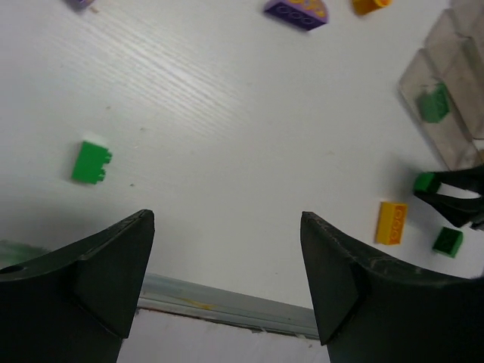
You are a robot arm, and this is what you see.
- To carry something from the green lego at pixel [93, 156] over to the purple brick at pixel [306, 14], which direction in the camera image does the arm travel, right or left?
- Right.
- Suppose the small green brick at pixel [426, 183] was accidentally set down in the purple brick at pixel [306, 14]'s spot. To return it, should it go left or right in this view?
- Right.
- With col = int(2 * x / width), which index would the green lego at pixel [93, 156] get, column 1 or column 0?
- Column 0.
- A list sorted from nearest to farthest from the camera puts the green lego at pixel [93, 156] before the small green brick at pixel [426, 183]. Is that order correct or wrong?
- Correct.
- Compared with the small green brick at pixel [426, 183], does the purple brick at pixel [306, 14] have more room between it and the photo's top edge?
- No.
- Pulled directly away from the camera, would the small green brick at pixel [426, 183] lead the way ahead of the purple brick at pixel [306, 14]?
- Yes.
